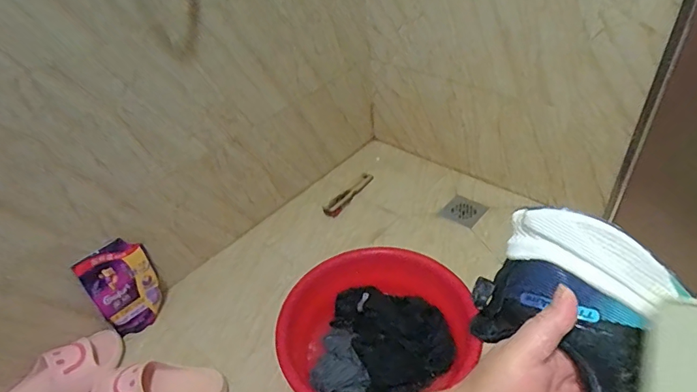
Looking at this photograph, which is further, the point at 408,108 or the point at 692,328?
the point at 408,108

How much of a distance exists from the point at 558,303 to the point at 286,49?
101.1 centimetres

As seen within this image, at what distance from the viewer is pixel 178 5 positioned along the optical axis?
85.1 centimetres

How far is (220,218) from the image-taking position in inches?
45.83

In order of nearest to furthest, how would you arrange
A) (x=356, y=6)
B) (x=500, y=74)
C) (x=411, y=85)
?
(x=500, y=74), (x=356, y=6), (x=411, y=85)

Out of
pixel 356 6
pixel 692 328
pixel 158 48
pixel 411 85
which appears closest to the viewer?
pixel 692 328

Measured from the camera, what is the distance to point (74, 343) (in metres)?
0.915

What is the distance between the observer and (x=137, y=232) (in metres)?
1.013

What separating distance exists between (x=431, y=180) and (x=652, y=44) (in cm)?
61.5

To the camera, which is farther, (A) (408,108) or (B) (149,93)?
(A) (408,108)

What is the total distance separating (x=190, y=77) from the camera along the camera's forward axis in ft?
3.246

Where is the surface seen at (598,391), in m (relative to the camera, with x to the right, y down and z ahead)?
(0.160, 0.125, 0.293)

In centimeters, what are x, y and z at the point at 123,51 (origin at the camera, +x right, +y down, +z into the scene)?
(-39.9, -25.7, 80.9)

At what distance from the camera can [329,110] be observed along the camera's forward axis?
1347 millimetres

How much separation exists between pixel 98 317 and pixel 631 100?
118.4 centimetres

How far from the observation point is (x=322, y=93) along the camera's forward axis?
4.277 ft

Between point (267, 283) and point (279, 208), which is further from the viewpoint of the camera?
point (279, 208)

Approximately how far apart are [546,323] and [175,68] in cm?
88.6

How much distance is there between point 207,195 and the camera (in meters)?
1.124

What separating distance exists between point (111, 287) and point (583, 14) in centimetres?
108.8

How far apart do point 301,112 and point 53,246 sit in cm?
69.4

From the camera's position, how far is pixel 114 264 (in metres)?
0.934

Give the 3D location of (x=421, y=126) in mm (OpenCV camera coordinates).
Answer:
(218, -209, 1368)
